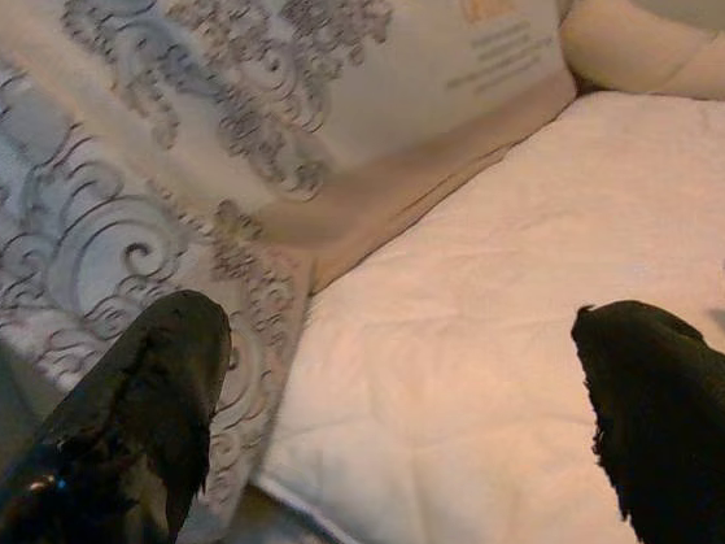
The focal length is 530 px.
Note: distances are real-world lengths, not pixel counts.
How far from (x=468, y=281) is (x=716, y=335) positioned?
0.20 metres

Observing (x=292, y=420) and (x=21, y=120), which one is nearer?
(x=21, y=120)

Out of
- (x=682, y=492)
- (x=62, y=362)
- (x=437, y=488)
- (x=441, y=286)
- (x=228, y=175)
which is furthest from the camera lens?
(x=441, y=286)

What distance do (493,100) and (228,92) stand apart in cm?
46.4

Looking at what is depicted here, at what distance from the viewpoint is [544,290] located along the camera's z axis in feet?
1.56

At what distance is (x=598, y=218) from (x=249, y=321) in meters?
0.43

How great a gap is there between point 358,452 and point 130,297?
0.17 m

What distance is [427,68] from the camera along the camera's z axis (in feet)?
2.04

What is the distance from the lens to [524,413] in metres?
0.35

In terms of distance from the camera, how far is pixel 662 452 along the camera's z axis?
75 mm

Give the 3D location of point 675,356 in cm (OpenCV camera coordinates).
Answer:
(4.4, 1.2, 7.4)

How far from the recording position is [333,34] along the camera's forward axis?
50.6cm

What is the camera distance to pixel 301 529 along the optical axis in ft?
1.15

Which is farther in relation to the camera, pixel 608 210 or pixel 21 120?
pixel 608 210

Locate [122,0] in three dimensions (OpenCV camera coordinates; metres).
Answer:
(-0.161, -0.181, 0.352)

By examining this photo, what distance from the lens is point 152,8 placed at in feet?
1.21

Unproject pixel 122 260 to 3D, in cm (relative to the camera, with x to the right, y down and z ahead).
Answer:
(-13.0, -0.6, 28.4)

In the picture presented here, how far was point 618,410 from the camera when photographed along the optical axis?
8.7 centimetres

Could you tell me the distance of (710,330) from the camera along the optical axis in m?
0.41

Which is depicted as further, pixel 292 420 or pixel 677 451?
pixel 292 420

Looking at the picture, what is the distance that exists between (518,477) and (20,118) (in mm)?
338

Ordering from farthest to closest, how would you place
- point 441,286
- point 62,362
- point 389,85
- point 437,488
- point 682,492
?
point 389,85
point 441,286
point 437,488
point 62,362
point 682,492

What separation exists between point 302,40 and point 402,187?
0.20 m
